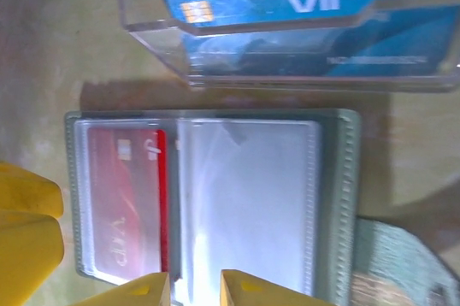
[request] Horizontal and vertical move so the jaws point at the blue card printed VIP at pixel (x=398, y=38) in millimeters? Format: JSON Positive means right and down.
[reply] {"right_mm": 59, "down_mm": -63}
[request] Would the tool's pointing direction hit within 20 mm of the red credit card at pixel (x=128, y=169)? Format: JSON
[reply] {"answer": false}
[request] Moving forward 36 mm along where it's aimed, does the hand stay short of the red credit card at pixel (x=128, y=169)? Format: JSON
[reply] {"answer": true}
